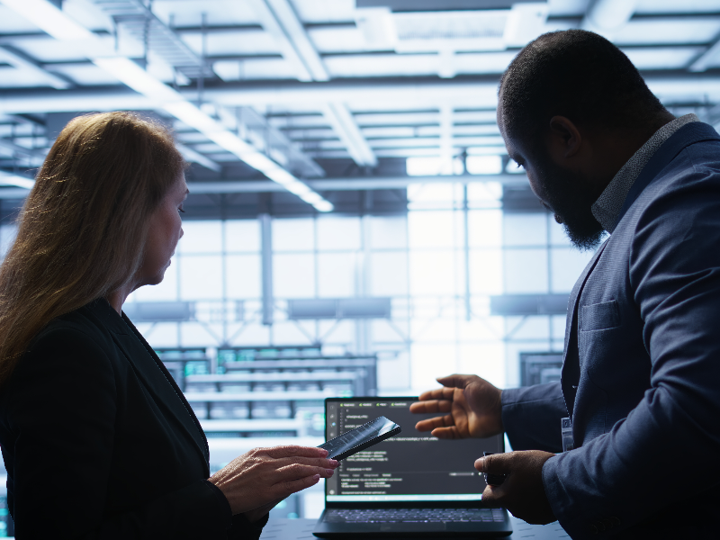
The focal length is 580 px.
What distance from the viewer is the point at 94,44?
329 centimetres

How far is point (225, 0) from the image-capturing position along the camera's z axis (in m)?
5.04

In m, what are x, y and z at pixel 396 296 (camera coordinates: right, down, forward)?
(0.84, 0.61, 13.42)

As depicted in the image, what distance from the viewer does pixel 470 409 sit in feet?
5.01

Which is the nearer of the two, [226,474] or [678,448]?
[678,448]

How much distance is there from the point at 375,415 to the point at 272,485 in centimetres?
69

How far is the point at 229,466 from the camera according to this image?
1169 mm

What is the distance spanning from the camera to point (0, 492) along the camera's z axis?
2803 mm

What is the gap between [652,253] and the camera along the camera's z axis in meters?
0.86

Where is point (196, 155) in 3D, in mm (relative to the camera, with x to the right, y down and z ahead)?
(-3072, -2158, 10930)

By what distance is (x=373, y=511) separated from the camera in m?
1.68

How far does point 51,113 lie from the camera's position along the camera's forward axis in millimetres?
7734

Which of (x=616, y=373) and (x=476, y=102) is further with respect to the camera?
(x=476, y=102)

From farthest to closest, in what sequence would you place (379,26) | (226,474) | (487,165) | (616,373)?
1. (487,165)
2. (379,26)
3. (226,474)
4. (616,373)

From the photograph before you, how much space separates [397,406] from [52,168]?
114 centimetres

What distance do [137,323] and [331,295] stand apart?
431 cm

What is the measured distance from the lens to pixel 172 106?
4.48 meters

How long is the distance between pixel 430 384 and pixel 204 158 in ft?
23.1

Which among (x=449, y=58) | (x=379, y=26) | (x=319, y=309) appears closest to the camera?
(x=379, y=26)

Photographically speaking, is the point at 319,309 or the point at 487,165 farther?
the point at 487,165

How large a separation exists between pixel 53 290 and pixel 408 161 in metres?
12.0

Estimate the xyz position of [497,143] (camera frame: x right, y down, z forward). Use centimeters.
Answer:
(255, -235, 1078)

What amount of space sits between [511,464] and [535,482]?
50mm
